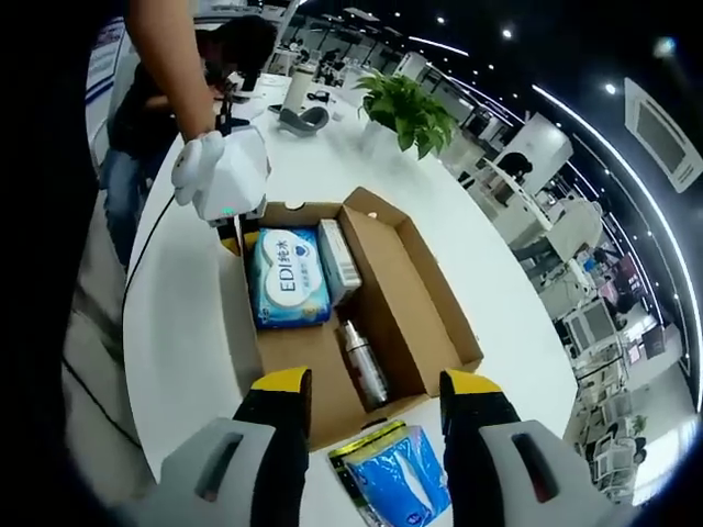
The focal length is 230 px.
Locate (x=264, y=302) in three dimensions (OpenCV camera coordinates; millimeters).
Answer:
(-119, 39, 241)

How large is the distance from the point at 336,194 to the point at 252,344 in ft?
1.23

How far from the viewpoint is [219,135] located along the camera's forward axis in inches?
4.70

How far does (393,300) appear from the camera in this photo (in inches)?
11.34

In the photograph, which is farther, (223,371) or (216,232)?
(216,232)

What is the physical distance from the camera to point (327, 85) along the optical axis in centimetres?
140.4

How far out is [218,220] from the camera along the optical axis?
22.2 centimetres

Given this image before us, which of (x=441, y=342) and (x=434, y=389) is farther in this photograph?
(x=441, y=342)

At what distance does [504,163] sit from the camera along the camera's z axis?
13.225 feet

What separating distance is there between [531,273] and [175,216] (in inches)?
115.05

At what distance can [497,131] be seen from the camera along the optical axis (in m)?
4.37

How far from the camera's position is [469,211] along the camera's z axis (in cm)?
87.3

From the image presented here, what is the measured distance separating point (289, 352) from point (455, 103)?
6487 mm

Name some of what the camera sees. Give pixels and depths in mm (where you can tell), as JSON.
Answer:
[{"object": "shoe box", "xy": [364, 317], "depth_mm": 306}, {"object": "blue packet", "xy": [395, 472]}, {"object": "white table", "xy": [188, 329], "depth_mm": 213}, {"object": "silver bottle", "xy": [364, 363], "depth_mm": 275}]

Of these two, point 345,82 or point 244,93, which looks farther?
point 345,82

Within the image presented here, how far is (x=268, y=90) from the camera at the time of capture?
79.7 centimetres

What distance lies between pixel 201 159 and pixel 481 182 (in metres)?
4.74

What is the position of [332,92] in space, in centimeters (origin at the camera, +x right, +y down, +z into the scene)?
(-24.9, -115.8, 119.3)
